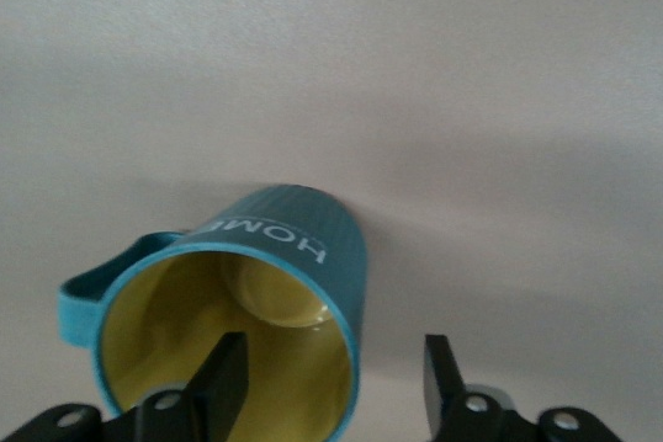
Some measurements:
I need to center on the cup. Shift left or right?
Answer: Should be left.
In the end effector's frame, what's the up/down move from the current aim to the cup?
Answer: About 1.4 cm up.
